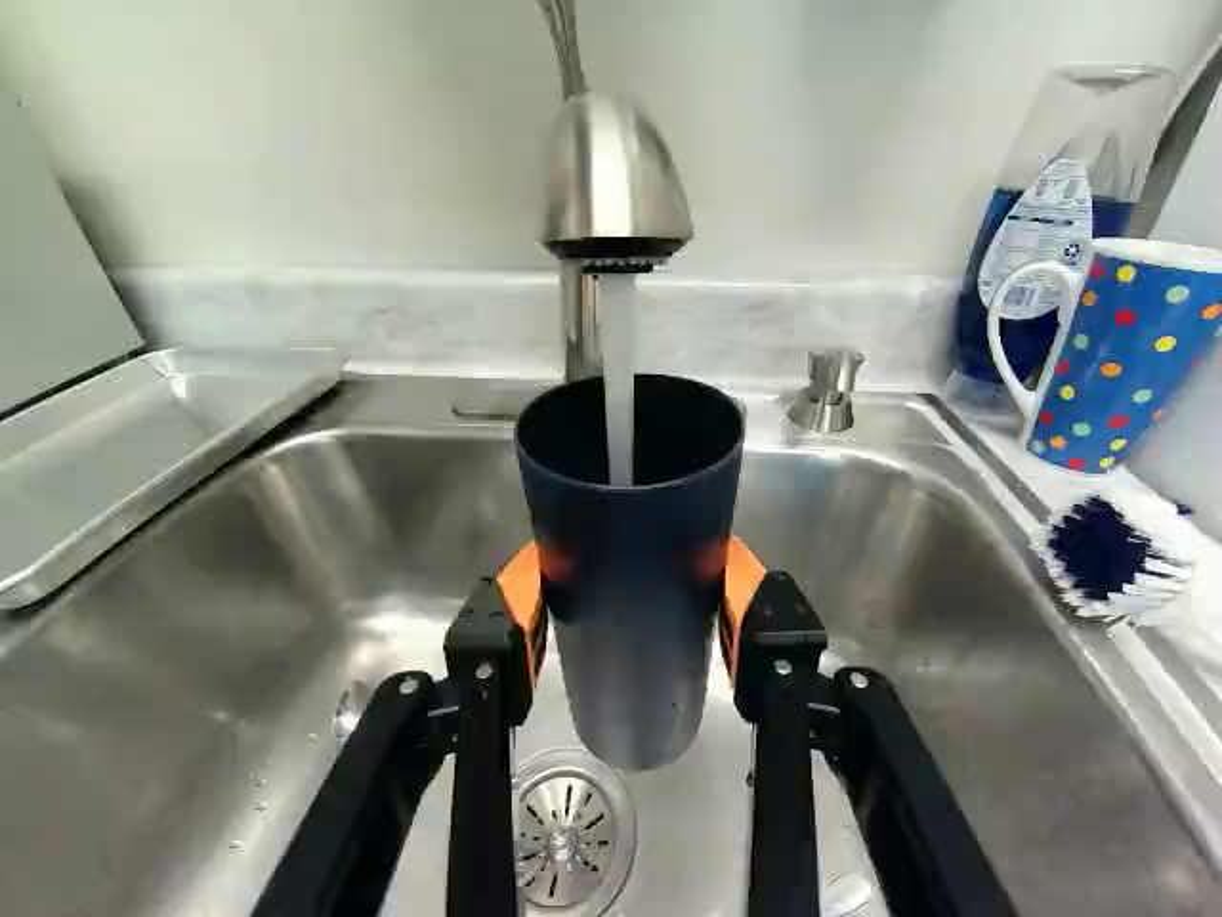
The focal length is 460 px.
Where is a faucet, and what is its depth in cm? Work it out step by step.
Pixel: (617, 218)
Opposite edges: (546, 190), (682, 189)
Apparent size = sqrt((682 - 546)^2 + (190 - 189)^2) = 136 px
Real size ≈ 4.3 cm
Distance = focal length * real size / apparent size = 460 * 4.3 / 136 = 14.5 cm
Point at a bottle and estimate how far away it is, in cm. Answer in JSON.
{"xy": [1072, 180], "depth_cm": 29.8}
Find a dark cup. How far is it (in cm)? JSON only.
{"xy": [631, 554], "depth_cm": 12.6}
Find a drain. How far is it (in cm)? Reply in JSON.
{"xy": [575, 807], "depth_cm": 35.6}
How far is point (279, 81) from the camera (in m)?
0.369
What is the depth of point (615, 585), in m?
0.133
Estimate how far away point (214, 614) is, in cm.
31.7
